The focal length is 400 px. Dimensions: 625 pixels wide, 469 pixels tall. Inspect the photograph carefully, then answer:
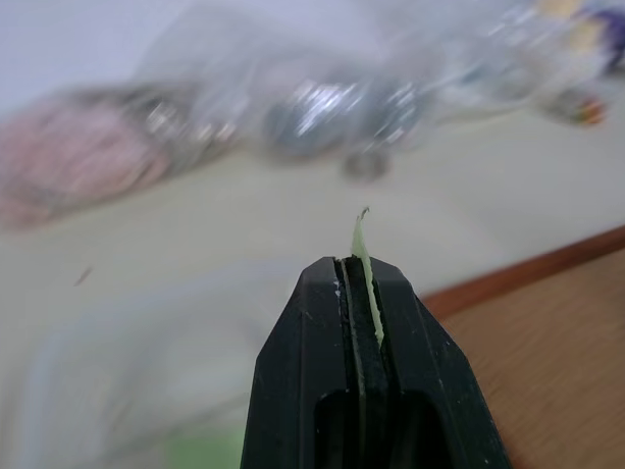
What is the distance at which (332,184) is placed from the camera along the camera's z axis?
0.39 metres

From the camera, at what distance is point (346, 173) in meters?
0.40

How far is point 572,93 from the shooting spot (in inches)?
20.18

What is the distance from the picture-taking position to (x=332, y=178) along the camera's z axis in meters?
0.40

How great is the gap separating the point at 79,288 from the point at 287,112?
244 mm

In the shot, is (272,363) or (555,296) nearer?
(272,363)

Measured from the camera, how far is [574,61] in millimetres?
515

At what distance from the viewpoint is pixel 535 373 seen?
225 millimetres

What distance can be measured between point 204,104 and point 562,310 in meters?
0.35

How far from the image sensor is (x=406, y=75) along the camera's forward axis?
0.47m

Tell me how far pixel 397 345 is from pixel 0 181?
419 mm

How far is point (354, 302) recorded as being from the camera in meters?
0.07

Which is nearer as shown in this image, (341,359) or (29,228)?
(341,359)

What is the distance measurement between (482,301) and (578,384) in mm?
69

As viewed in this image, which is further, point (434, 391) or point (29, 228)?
point (29, 228)

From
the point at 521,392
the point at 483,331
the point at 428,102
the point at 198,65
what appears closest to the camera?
the point at 521,392

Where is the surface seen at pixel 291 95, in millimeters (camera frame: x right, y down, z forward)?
(-22, -140, 406)

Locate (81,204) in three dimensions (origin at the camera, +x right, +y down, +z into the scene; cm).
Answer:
(-20.3, -2.6, 34.8)

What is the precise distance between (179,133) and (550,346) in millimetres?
348

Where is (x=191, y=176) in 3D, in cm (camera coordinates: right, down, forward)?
(-12.1, -5.7, 40.1)

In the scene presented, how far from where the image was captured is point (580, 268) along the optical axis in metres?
0.29

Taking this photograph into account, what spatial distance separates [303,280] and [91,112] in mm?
399

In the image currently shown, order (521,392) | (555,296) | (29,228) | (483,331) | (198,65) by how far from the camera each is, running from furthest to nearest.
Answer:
(198,65) > (29,228) > (555,296) > (483,331) > (521,392)
